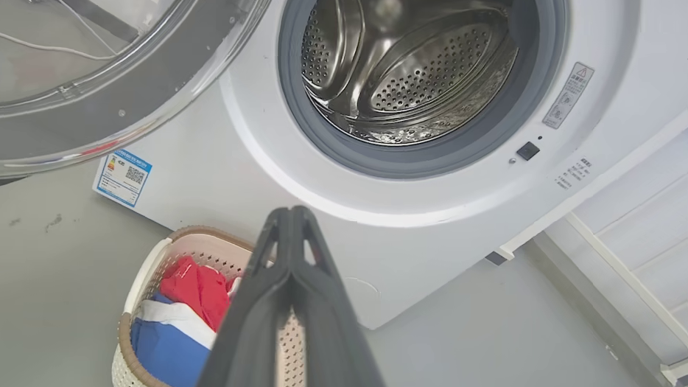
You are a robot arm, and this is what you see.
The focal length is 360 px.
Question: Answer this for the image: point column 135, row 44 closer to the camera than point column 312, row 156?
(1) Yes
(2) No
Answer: 1

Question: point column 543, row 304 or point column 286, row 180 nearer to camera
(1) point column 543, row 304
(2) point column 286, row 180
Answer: 2

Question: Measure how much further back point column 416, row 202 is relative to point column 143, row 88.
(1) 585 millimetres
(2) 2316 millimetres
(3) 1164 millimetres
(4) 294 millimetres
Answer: 4

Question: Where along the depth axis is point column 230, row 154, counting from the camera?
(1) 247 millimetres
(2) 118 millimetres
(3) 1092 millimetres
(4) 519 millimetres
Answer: 4

